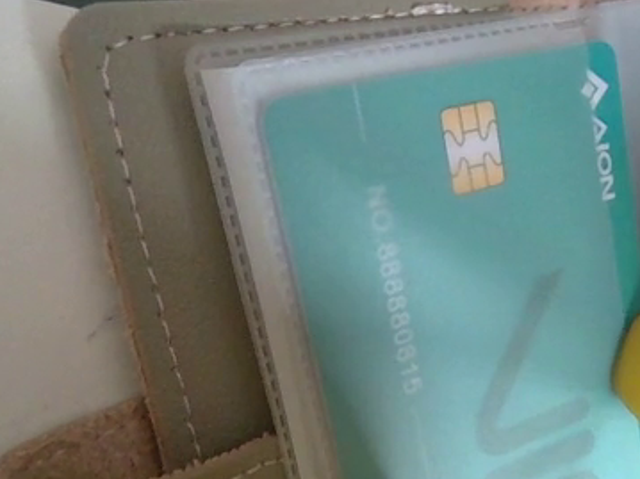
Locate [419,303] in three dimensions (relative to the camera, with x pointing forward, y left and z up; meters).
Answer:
(0.087, -0.013, -0.008)

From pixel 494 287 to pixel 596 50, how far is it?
0.121ft

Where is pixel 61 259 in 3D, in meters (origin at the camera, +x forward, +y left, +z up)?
(0.078, 0.027, -0.002)

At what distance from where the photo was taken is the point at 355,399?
0.083 meters

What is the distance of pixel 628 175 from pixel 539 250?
0.78 inches

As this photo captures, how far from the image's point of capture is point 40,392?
0.253ft

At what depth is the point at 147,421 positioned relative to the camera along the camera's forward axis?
8.0 cm

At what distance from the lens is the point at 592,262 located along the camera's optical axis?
99 millimetres

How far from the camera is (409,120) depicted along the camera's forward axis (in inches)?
3.39

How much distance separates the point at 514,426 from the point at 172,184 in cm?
5.6

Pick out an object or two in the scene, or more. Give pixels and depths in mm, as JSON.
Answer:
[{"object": "card holder", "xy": [154, 228], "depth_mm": 77}]

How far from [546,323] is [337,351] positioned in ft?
0.108

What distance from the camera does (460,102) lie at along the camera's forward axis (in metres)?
0.089

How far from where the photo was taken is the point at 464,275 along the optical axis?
0.295 feet

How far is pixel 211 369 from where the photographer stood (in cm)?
7.8

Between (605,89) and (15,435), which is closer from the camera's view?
(15,435)

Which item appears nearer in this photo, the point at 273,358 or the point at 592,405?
the point at 273,358
